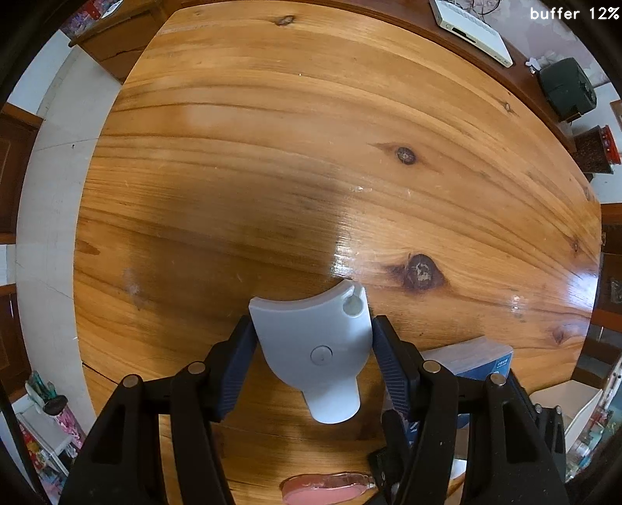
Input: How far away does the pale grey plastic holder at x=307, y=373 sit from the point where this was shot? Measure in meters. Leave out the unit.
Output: 0.105
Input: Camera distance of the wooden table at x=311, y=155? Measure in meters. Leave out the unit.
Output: 0.110
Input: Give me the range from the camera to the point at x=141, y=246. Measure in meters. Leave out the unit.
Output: 0.104
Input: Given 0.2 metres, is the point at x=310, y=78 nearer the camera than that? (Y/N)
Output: Y
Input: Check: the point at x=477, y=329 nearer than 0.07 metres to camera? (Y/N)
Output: N
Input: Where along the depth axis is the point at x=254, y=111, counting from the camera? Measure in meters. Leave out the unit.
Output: 0.105
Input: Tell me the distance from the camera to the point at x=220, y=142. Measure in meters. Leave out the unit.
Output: 0.104
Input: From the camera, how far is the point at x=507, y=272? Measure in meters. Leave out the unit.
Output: 0.128
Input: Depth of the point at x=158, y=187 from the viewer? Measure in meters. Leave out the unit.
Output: 0.102
